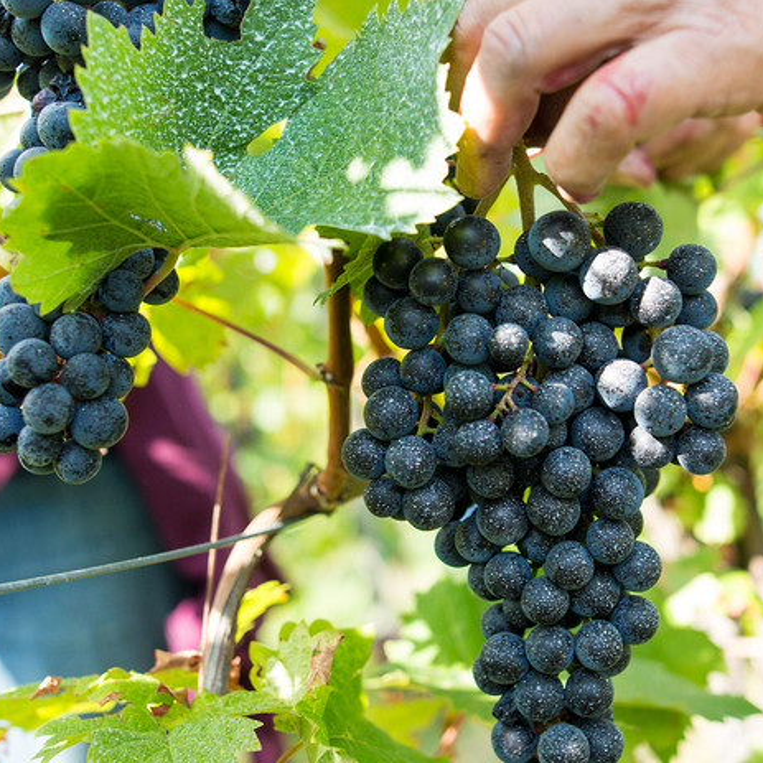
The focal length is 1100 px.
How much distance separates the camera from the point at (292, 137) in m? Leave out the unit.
0.454

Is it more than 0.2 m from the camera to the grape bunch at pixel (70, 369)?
Yes.

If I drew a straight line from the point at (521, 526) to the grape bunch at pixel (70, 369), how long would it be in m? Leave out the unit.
0.192

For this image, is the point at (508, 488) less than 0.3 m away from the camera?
No.

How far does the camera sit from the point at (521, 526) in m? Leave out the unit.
0.462

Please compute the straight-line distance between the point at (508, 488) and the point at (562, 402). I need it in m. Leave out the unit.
0.045

